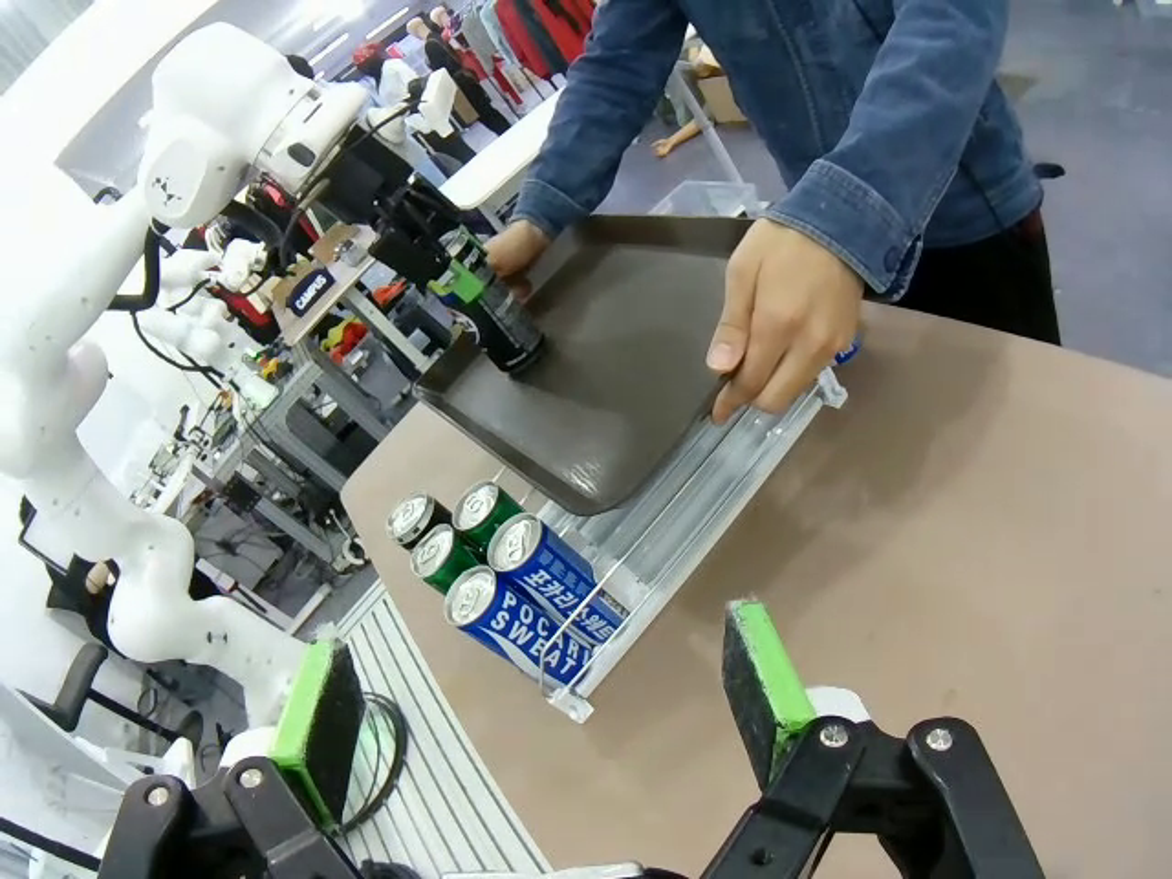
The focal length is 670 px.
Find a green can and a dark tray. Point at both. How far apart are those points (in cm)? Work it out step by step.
Green can: pixel (442, 557), depth ~ 54.6 cm
Dark tray: pixel (629, 297), depth ~ 61.4 cm
Difference across the image ~ 28.4 cm
Depth difference = 61.4 - 54.6 = 6.8 cm
Straight-line distance = sqrt(difference across the image**2 + depth difference**2) = sqrt(28.4**2 + 6.8**2) = 29.2 cm
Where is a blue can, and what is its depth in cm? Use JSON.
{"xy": [486, 608], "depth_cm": 48.0}
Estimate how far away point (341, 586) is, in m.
2.826
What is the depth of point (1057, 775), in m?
0.297
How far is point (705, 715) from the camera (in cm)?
47.6
